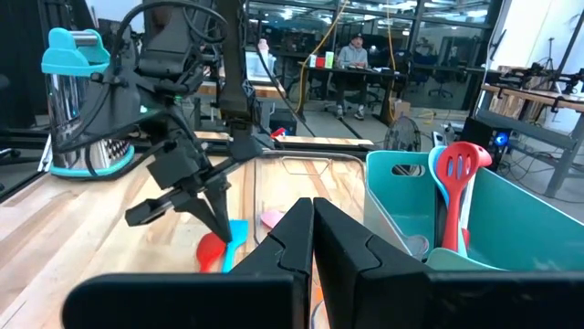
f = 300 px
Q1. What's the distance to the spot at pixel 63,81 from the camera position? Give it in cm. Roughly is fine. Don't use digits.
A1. Forty-nine centimetres

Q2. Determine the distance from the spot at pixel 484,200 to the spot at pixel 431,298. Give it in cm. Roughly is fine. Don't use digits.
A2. Fifty centimetres

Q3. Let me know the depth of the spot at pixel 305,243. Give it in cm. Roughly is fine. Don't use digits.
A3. Seven centimetres

